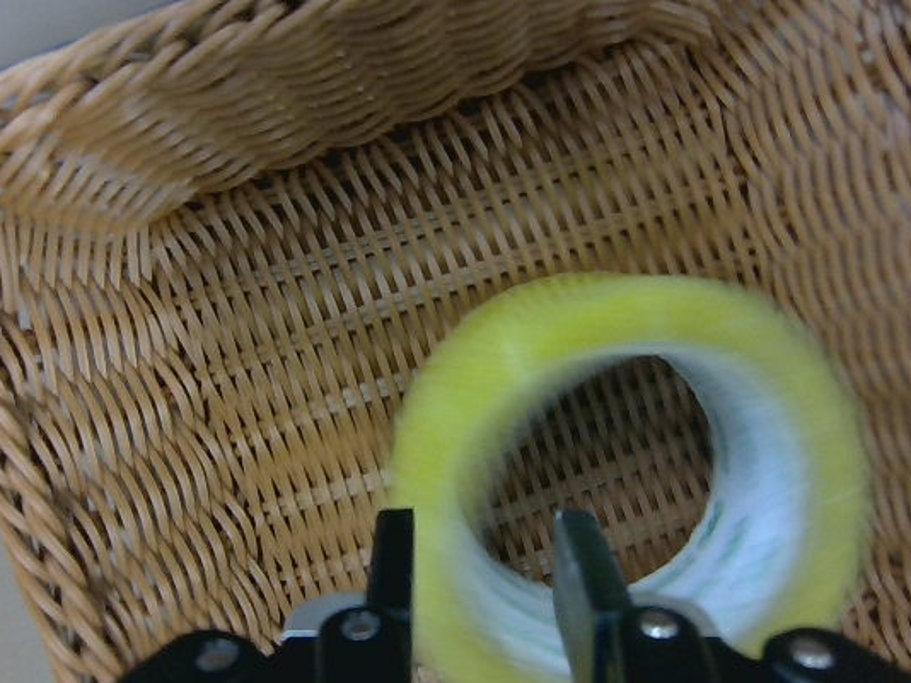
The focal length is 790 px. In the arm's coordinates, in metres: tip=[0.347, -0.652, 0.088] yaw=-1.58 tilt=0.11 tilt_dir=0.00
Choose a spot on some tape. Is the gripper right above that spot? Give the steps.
Tape: pixel (768, 562)
Going straight down, the gripper lands at: (474, 507)
Error right in the image ≈ 0.078 m
Error up in the image ≈ -0.019 m
Image right, in the arm's axes = (cos(yaw), sin(yaw)) = (cos(-1.58), sin(-1.58)) = (-0.009, -1.000)
Image up, in the arm's axes = (-sin(yaw), cos(yaw)) = (1.000, -0.009)
Move = error right · image right + error up · image up = 0.078 · (-0.009, -1.000) + (-0.019) · (1.000, -0.009) = (-0.020, -0.078) m
New position = tip + move = (0.347, -0.652) + (-0.020, -0.078) = (0.327, -0.730) m
Distance to move = √((-0.020)² + (-0.078)²) = 0.081 m
Lined up (within 0.02 m)? 0.081 ≥ 0.02, so no
